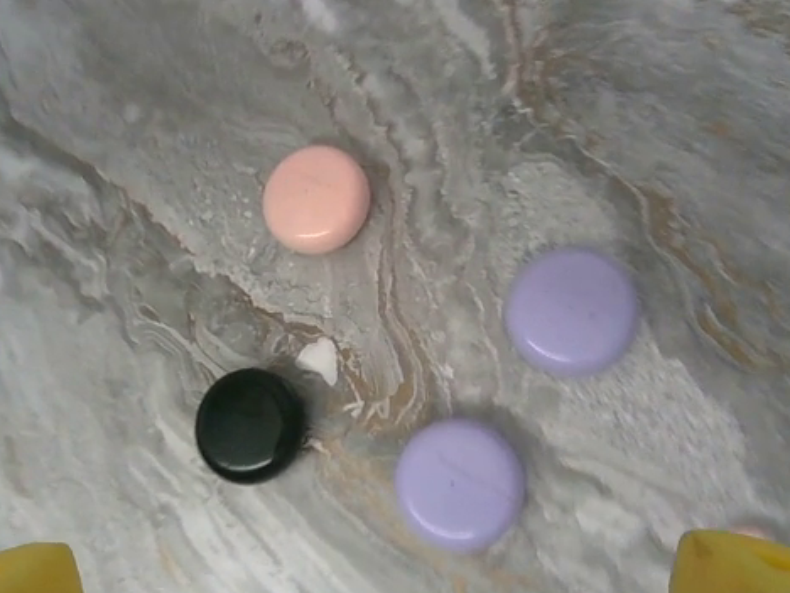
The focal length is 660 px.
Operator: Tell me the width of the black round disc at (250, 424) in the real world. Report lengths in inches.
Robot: around 1.9 in
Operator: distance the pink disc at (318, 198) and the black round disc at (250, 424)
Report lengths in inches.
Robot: around 4.0 in
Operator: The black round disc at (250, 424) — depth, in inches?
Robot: around 10.8 in
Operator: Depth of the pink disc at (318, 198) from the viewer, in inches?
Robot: around 11.4 in
